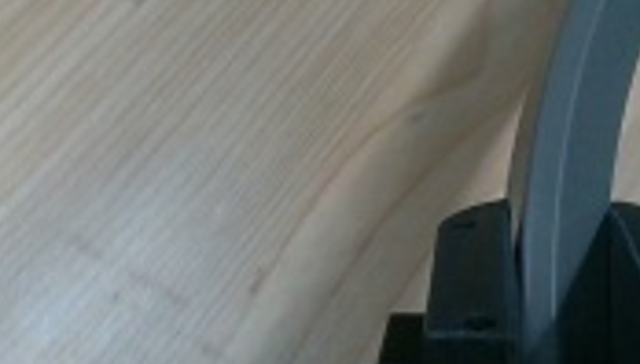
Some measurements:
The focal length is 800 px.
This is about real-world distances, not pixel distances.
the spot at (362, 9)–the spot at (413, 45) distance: 1.5 centimeters
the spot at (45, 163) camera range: 17.4 centimeters
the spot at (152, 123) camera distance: 17.6 centimeters
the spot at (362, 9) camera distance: 18.3 centimeters
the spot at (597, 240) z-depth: 9.4 centimeters
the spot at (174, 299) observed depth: 16.0 centimeters
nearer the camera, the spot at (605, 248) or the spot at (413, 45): The spot at (605, 248)
